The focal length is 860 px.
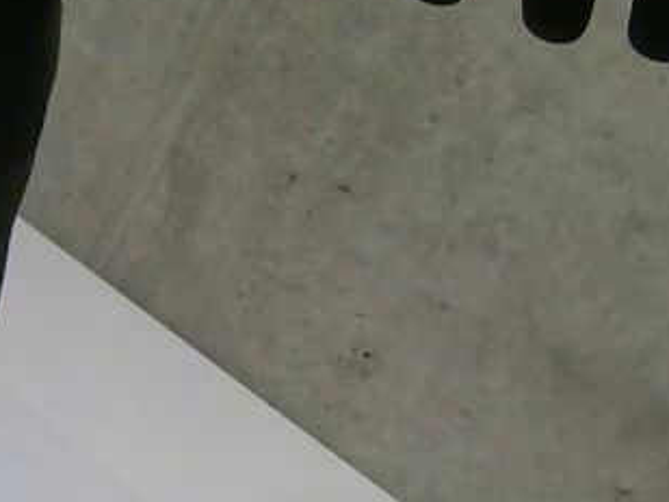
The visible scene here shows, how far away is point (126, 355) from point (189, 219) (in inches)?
4.45

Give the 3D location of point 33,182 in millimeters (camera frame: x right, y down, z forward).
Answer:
(-230, -51, 684)

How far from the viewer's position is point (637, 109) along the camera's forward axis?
0.522m

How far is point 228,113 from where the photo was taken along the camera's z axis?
61.9 centimetres

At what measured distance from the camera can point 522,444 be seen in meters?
0.576

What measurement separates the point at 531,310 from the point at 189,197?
260 millimetres

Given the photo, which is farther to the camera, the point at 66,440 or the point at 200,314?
the point at 200,314

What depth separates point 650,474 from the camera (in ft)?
1.795

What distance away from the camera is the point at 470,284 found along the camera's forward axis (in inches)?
22.58

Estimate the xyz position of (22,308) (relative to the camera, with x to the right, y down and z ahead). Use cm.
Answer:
(-20.4, 3.9, 57.5)

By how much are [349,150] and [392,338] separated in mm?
133

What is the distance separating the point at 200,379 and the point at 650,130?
0.347 metres

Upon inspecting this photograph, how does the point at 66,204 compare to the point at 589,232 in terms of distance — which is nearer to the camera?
the point at 589,232

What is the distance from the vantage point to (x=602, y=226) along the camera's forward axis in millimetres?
538

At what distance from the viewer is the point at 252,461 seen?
556mm

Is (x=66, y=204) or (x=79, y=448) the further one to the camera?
(x=66, y=204)

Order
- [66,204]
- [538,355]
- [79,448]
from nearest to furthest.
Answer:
[79,448], [538,355], [66,204]

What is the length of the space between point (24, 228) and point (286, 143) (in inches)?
8.85

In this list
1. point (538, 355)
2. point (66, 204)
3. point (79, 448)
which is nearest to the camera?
point (79, 448)

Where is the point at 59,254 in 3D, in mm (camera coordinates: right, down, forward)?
(-209, 4, 671)

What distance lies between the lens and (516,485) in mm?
581

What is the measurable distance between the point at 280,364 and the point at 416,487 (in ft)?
0.444

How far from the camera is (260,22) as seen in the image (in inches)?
23.68
